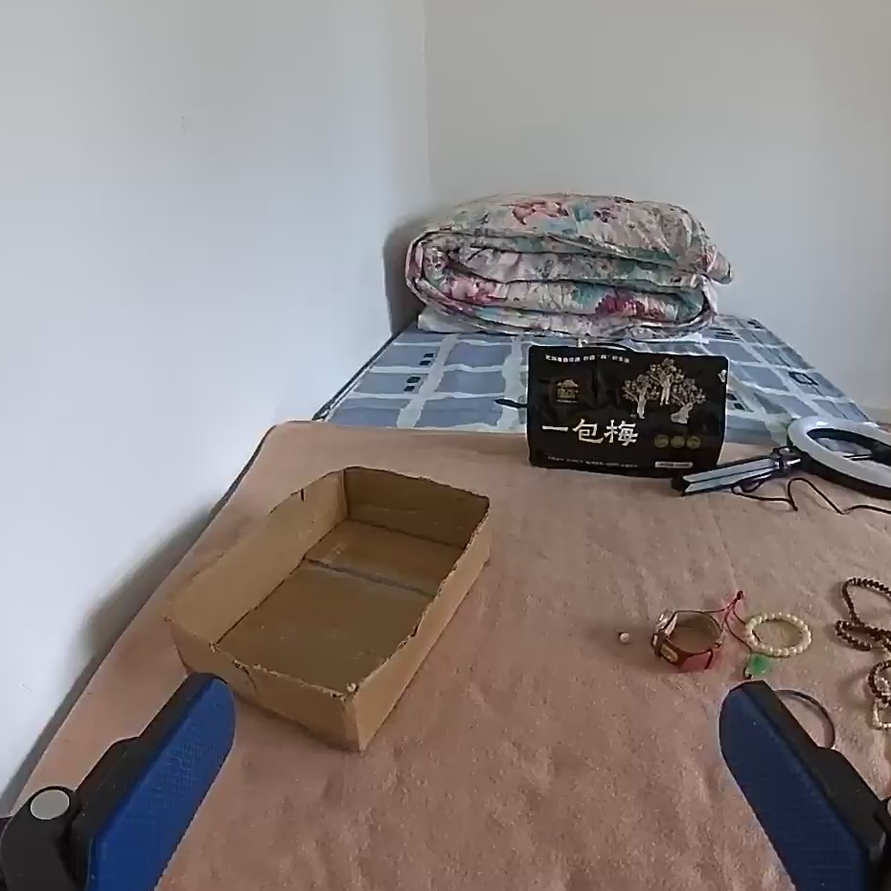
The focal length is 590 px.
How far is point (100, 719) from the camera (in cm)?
37.1
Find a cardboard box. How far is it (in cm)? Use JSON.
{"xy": [332, 603], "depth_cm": 49.4}
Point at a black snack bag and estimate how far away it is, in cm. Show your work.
Location: (604, 408)
Edges: (620, 473), (629, 349)
Apparent size = sqrt((629 - 620)^2 + (473 - 349)^2) = 124 px
Actual size: about 14.8 cm
Depth = focal length * actual size / apparent size = 590 * 14.8 / 124 = 70.4 cm
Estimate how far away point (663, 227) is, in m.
1.153
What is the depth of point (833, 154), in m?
1.348
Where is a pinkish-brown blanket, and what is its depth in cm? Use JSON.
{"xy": [540, 871], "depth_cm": 29.6}
